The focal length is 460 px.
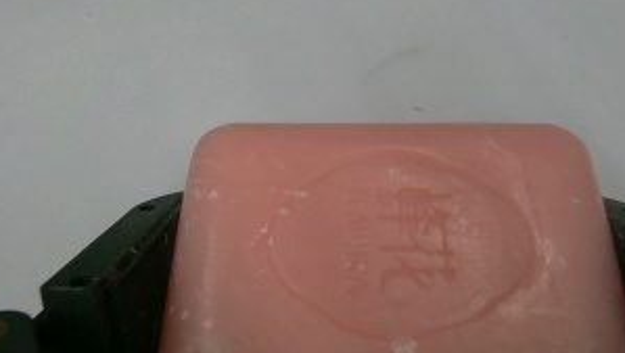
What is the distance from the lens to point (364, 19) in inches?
5.45

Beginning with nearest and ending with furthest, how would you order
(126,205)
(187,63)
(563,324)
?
(563,324) → (126,205) → (187,63)

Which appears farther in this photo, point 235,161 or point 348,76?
point 348,76

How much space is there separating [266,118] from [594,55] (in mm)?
95

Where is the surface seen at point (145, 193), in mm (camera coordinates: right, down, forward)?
(-41, 4, 114)

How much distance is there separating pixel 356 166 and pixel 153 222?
37 mm

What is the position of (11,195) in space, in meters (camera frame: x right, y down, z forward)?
(-0.074, 0.005, 0.116)

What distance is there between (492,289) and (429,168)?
23 millimetres

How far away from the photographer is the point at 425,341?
66 mm

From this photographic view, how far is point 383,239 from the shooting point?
0.074m

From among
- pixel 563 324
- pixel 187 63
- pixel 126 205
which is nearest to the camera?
pixel 563 324

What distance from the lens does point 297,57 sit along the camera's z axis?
0.132 meters

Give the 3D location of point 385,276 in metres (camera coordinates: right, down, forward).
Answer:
(0.012, 0.016, 0.071)

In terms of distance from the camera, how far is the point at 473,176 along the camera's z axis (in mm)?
78

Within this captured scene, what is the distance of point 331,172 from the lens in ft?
0.263

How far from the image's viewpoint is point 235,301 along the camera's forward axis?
0.234ft

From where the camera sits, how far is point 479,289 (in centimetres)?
6.9

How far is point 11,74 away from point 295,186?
0.105m

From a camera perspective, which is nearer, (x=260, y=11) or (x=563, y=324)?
(x=563, y=324)

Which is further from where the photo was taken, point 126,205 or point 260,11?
point 260,11

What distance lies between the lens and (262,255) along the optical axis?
7.5cm
